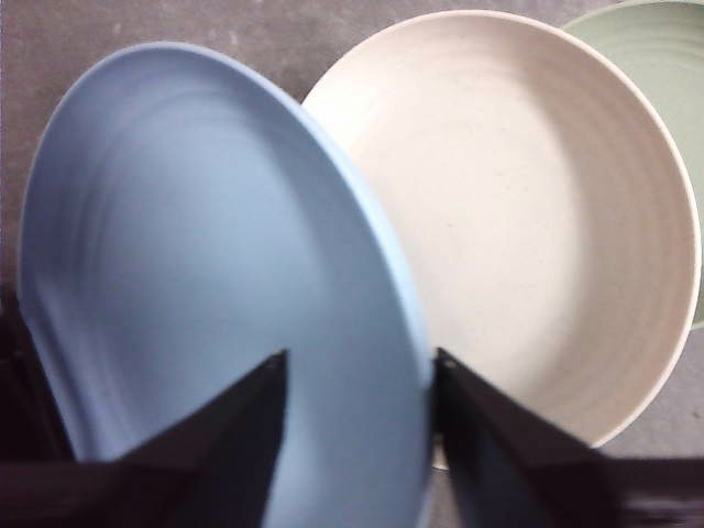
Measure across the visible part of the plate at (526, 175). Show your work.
Actual size ≈ 12.3 cm
Opposite edges: (417, 277), (671, 140)
Apparent size = sqrt((671 - 417)^2 + (277 - 140)^2) = 289 px
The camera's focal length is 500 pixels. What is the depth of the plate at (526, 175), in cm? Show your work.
Distance = focal length * actual size / apparent size = 500 * 12.3 / 289 = 21.3 cm
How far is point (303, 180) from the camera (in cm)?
14.9
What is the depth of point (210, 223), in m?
0.175
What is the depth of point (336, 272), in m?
0.148
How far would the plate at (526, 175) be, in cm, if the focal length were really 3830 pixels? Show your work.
Distance = focal length * actual size / apparent size = 3830 * 12.3 / 289 = 163.0 cm
